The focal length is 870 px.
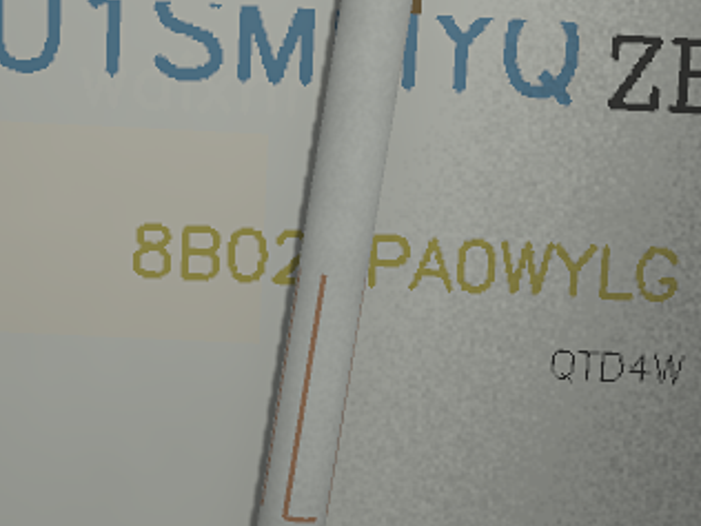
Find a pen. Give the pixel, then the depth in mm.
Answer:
(336, 247), 113 mm

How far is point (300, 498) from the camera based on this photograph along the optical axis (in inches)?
4.62

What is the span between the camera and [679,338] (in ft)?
0.417

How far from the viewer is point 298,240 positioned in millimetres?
122

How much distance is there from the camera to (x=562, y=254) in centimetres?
12.5

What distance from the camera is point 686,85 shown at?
0.402 feet

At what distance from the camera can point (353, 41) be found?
110mm
